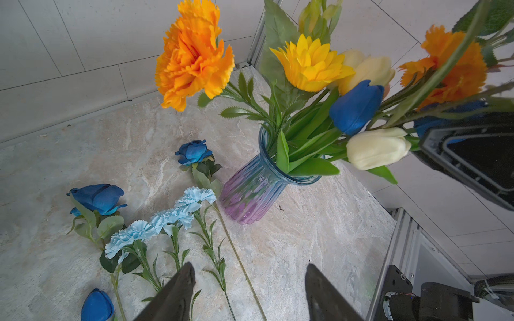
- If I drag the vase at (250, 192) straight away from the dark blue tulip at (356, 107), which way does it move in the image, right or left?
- Left
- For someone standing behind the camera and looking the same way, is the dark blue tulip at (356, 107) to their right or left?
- Right
